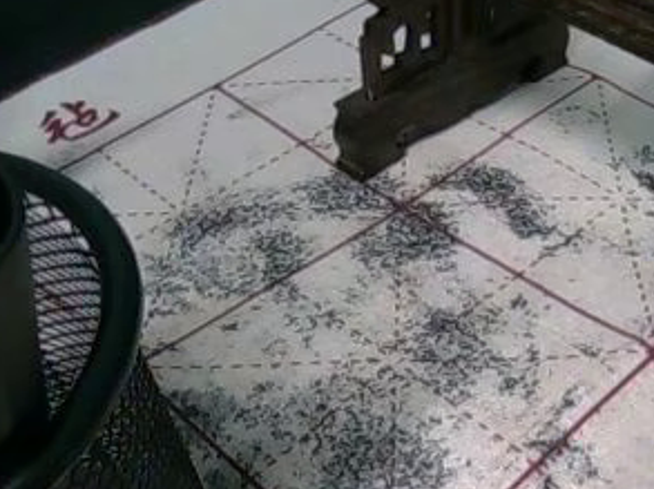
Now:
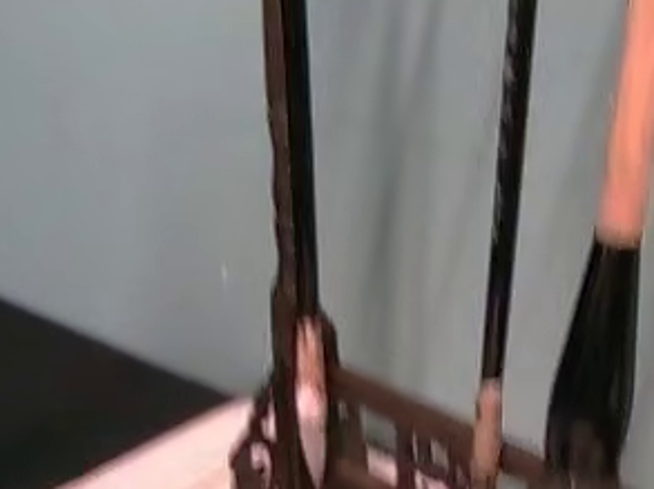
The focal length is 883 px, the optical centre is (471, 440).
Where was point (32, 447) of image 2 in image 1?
out of view
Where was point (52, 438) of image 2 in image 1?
out of view
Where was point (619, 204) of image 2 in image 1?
out of view
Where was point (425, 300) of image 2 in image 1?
out of view
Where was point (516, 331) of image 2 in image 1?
out of view
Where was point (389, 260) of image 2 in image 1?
out of view
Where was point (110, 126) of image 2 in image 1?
out of view
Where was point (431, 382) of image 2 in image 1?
out of view
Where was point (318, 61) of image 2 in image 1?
out of view
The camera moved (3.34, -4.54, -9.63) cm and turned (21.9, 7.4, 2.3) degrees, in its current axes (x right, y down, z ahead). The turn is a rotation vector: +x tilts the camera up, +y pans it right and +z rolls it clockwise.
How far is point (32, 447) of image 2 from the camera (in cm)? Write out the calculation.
In image 1: out of view, so can't triangulate
Depth ≈ 48.8 cm
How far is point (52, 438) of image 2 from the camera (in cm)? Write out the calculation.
In image 1: out of view, so can't triangulate
Depth ≈ 49.6 cm
